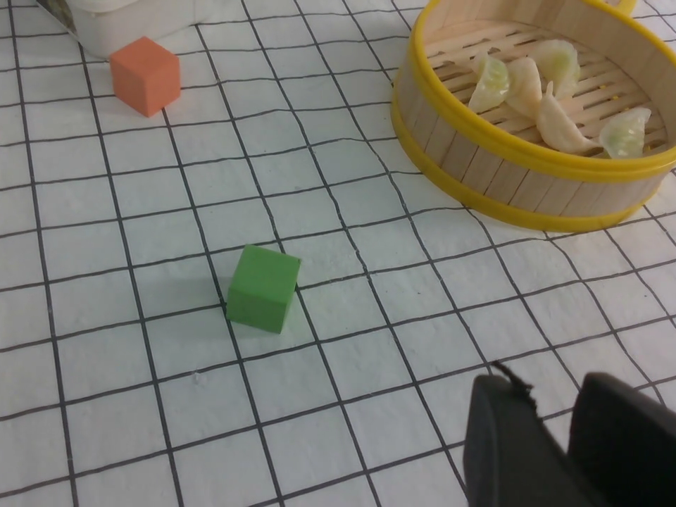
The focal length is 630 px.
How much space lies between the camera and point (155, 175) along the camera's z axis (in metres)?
0.438

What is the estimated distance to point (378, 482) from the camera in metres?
0.330

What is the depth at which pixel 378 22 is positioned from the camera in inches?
23.81

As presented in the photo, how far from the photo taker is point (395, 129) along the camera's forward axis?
50.6 centimetres

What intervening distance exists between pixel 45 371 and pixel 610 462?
0.311 m

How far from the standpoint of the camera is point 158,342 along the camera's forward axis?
361mm

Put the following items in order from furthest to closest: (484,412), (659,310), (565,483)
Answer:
(659,310) > (484,412) > (565,483)

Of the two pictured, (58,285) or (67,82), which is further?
(67,82)

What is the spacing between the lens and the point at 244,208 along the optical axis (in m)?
0.435

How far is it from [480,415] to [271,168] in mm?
373

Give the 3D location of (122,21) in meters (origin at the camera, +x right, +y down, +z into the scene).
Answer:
(-0.161, -0.173, 0.469)

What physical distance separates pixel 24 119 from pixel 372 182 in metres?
0.255

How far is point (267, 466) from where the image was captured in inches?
12.75

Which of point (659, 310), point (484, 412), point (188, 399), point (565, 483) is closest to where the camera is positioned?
point (565, 483)

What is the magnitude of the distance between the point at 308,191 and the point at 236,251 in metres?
0.076

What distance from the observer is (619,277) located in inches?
17.70

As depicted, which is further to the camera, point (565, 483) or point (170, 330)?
point (170, 330)

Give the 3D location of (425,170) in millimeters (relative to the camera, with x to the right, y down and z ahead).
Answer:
(64, -61, 474)

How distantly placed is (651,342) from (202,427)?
0.285 metres

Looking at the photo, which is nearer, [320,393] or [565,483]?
[565,483]

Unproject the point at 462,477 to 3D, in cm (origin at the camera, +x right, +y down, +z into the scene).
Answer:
(6.5, 11.8, 34.0)

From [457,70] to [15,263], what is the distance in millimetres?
355

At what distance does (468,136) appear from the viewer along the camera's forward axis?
42.1 centimetres
